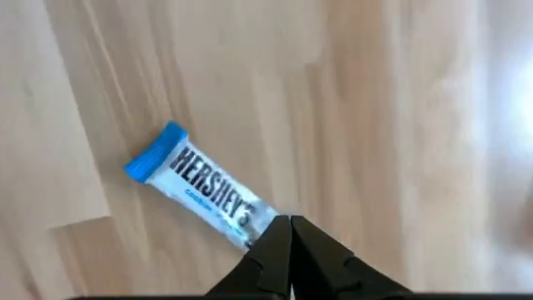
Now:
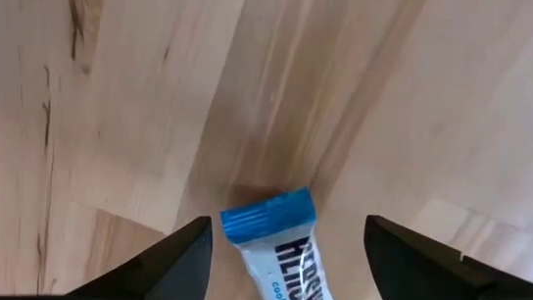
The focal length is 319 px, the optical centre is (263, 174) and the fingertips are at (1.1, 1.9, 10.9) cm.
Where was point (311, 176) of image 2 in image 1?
[169, 112]
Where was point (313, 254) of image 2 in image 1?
[199, 157]
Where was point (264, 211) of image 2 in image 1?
[151, 149]
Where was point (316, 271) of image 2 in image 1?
[211, 168]
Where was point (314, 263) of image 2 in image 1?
[206, 163]
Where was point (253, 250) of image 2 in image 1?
[157, 177]
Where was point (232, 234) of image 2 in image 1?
[139, 177]
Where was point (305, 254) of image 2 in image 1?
[193, 159]
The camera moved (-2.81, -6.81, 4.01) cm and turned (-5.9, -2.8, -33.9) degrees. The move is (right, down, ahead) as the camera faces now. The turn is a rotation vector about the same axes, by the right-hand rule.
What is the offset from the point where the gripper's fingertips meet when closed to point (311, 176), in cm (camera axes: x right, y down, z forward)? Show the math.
In image 1: (169, 112)
Lens distortion: small
Without the rotation = (169, 112) rotated by (5.9, 2.8, 33.9) degrees = (243, 41)
Shift in y = 41 − 176 = -135 px
Pixels from centre = 41 − 174 = -133 px
Depth = (focal length × move down − pixels from centre × move ahead) ÷ shift = (319 × (-6.81) − (-133) × 4.01) ÷ (-135) = (-2172.39 − (-533.33)) ÷ (-135) = -1639.06 ÷ (-135) = 12.1 cm
Right of the camera = (x − centre x) × depth ÷ focal length = (311 − 263) × 12.1 ÷ 319 = 1.8 cm
Down from the camera = (y − centre y) × depth ÷ focal length = (176 − 174) × 12.1 ÷ 319 = 0.1 cm
Offset = (right, down, depth) − fingertips = (1.8, 0.1, 12.1) − (1.1, 1.9, 10.9) = (0.7, -1.8, 1.2) cm
Would the fingertips close on that exact spot? no
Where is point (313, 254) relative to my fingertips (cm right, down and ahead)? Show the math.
In image 1: (199, 157)
Lens distortion: small
Without the rotation = (199, 157) rotated by (5.9, 2.8, 33.9) degrees = (243, 97)
Shift in y = 97 − 254 = -157 px
Pixels from centre = 97 − 174 = -77 px
Depth = (focal length × move down − pixels from centre × move ahead) ÷ shift = (319 × (-6.81) − (-77) × 4.01) ÷ (-157) = (-2172.39 − (-308.77)) ÷ (-157) = -1863.62 ÷ (-157) = 11.9 cm
Right of the camera = (x − centre x) × depth ÷ focal length = (313 − 263) × 11.9 ÷ 319 = 1.9 cm
Down from the camera = (y − centre y) × depth ÷ focal length = (254 − 174) × 11.9 ÷ 319 = 3.0 cm
Offset = (right, down, depth) − fingertips = (1.9, 3.0, 11.9) − (1.1, 1.9, 10.9) = (0.8, 1.1, 1.0) cm
Would the fingertips close on that exact spot? maybe
